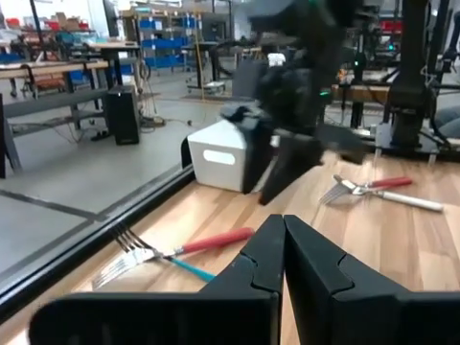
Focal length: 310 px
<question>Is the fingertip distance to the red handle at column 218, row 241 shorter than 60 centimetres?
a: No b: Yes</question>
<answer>b</answer>
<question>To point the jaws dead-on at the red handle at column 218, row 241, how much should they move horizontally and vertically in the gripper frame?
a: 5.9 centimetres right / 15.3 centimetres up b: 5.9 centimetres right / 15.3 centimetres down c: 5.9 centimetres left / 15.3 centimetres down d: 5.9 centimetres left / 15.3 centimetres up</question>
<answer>c</answer>
